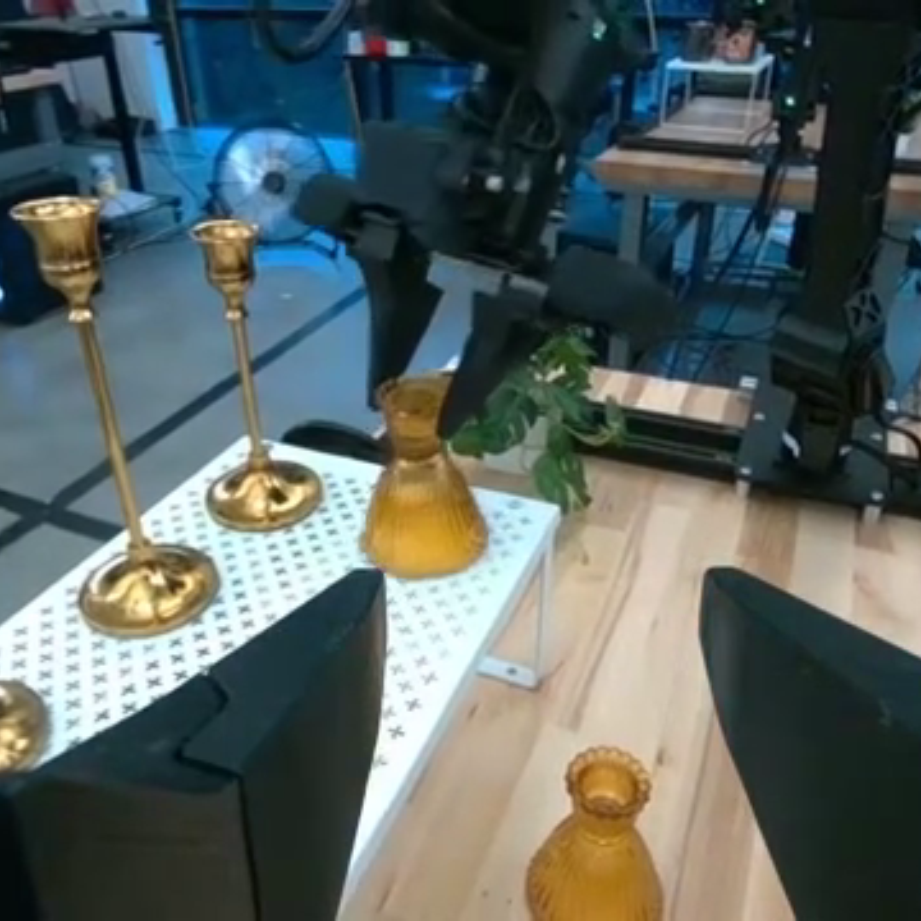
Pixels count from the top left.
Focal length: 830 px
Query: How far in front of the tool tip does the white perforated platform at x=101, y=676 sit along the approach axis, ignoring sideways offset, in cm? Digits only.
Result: 23.1
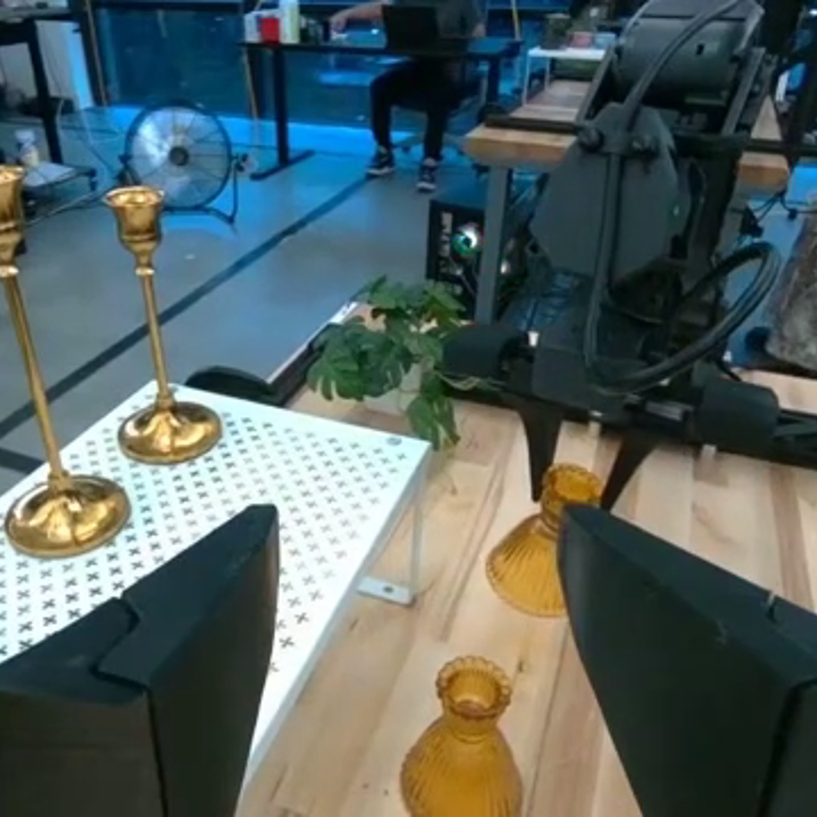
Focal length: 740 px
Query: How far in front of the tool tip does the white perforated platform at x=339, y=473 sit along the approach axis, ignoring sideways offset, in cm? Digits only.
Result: 35.2
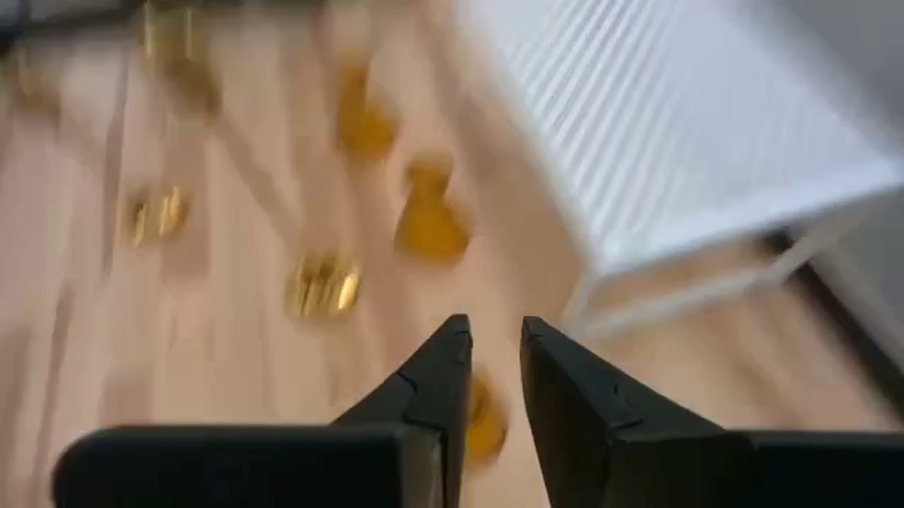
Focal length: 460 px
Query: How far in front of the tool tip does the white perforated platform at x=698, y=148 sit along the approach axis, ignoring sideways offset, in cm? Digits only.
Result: 20.3
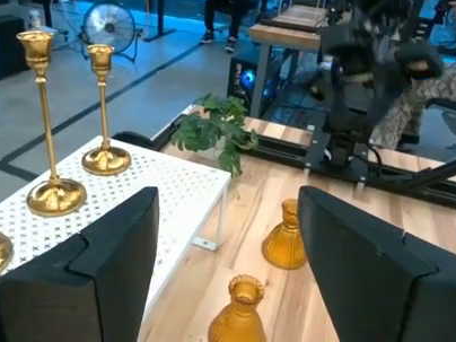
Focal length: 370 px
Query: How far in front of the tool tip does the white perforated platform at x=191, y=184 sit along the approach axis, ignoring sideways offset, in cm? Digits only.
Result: 36.5
